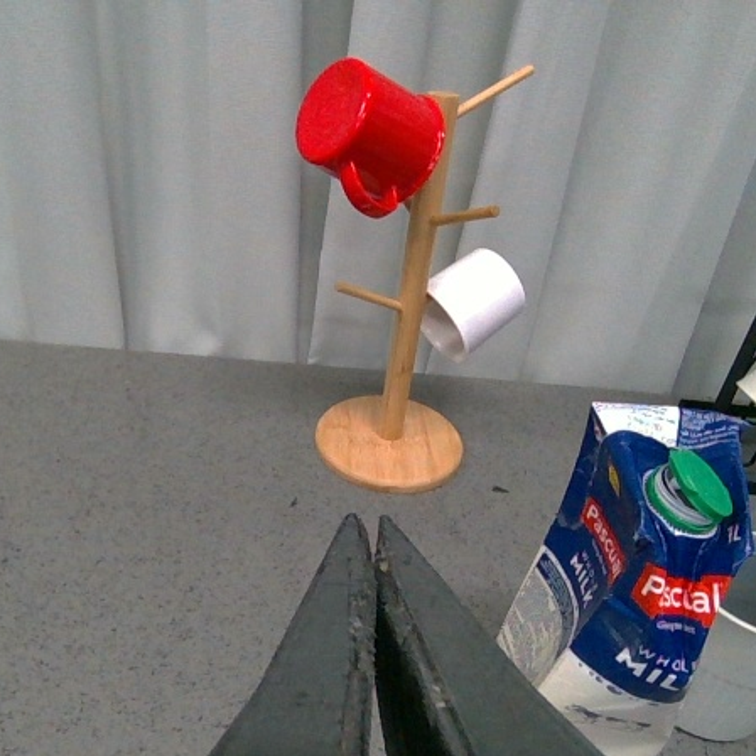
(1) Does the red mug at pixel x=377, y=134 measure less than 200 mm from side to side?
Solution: yes
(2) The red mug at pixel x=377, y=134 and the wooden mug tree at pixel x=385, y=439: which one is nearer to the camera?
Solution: the red mug
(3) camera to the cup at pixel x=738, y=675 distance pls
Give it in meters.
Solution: 0.345 m
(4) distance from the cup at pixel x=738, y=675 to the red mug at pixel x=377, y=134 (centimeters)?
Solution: 35.5 cm
